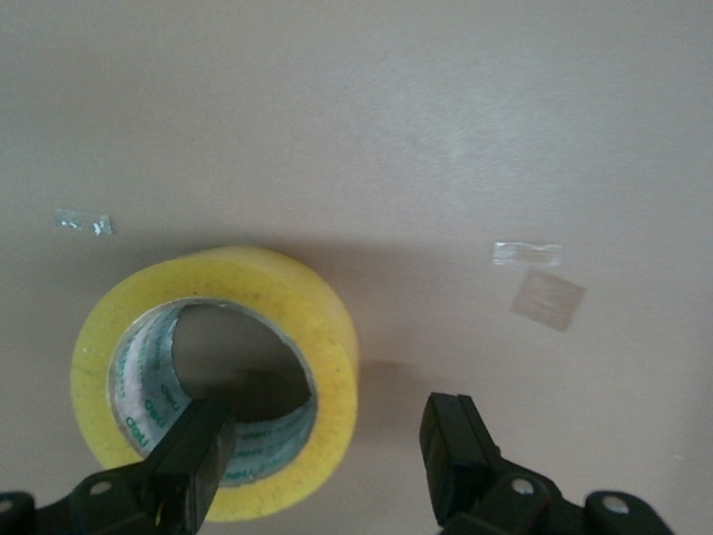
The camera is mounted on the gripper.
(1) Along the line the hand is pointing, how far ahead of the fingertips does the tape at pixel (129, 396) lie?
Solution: 1.1 centimeters
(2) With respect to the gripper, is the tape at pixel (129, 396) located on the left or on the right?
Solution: left
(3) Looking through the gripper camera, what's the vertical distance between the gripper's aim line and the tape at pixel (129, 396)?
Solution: 0.7 centimeters up
